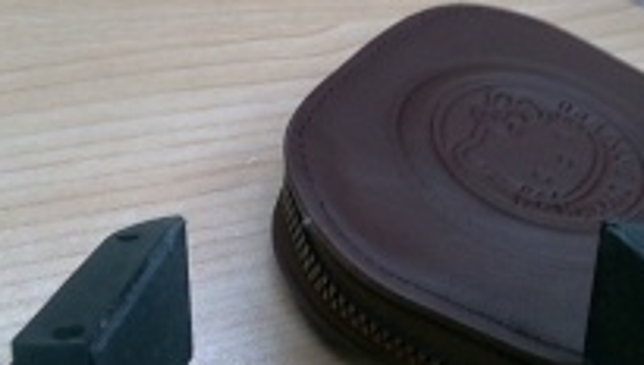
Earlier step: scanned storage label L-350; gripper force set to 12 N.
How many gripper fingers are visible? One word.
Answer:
Two
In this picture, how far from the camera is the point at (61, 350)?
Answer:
67 mm.
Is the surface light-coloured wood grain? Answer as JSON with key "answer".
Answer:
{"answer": "yes"}
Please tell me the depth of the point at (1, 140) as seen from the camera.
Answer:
166 mm.
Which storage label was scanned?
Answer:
The scanned storage label was L-350.
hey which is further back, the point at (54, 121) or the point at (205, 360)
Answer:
The point at (54, 121).
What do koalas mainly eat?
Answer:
Eucalyptus leaves
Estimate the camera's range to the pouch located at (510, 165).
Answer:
138 mm.
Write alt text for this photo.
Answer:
A dark brown zippered pouch with an embossed round emblem lies on a light wooden surface between two dark gripper fingers.
